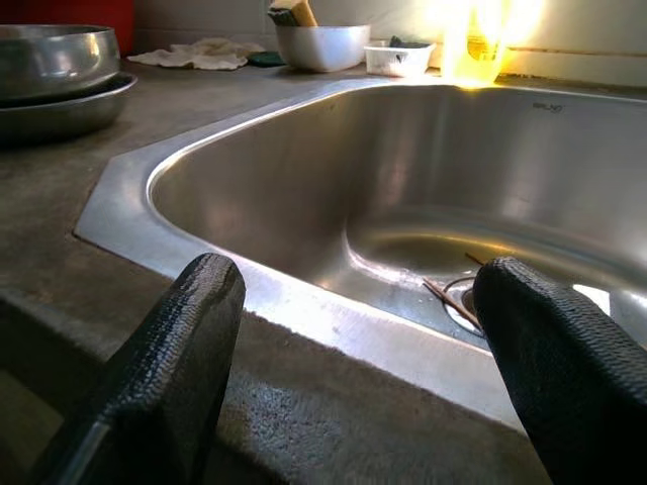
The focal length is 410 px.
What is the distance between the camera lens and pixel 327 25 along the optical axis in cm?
61.2

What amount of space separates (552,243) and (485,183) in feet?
0.35

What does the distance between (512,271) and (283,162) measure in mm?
305

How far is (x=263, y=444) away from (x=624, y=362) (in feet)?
0.23

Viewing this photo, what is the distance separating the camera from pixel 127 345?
6.5 cm

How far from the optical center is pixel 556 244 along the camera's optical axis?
49.5 cm

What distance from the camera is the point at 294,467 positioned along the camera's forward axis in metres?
0.09

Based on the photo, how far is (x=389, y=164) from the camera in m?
0.51

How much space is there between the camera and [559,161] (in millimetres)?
469

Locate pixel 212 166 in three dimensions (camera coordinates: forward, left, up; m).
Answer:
(0.292, 0.078, 0.051)

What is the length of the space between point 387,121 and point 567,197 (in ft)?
0.75

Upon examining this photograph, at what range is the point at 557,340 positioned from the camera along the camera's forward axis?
0.07 meters

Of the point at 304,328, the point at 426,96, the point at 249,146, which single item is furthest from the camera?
the point at 426,96

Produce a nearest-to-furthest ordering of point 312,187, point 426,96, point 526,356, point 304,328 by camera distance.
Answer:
1. point 526,356
2. point 304,328
3. point 312,187
4. point 426,96

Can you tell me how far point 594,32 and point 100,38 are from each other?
496 mm

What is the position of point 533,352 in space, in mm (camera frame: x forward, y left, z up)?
(77, -40, -21)

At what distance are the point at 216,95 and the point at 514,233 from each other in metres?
0.39

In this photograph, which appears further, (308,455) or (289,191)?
(289,191)

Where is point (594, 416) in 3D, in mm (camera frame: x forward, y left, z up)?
(62, -41, -27)

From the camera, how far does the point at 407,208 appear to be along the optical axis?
538mm

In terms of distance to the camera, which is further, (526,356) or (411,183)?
(411,183)

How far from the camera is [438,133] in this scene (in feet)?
1.66

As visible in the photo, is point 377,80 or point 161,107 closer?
point 161,107
